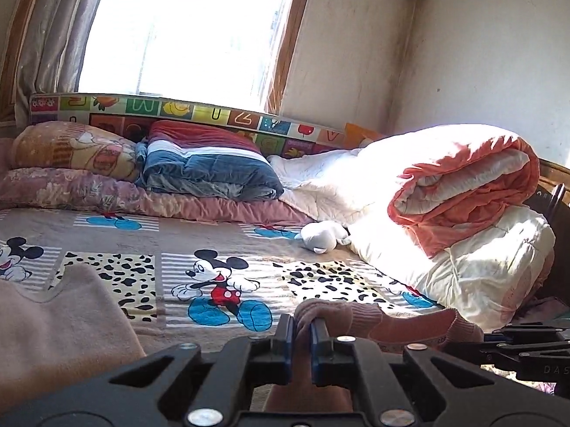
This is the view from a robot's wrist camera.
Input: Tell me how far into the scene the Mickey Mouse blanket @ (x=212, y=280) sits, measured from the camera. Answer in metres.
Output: Its depth is about 0.778 m.
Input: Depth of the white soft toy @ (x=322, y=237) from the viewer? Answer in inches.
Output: 42.5 in from the camera.
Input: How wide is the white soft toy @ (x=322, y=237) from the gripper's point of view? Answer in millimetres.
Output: Maybe 107 mm.
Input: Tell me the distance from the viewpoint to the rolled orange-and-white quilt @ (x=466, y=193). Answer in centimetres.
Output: Close to 88.4 cm.
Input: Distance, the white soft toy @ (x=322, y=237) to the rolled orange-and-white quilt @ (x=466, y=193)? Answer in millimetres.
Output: It comes to 488 mm.
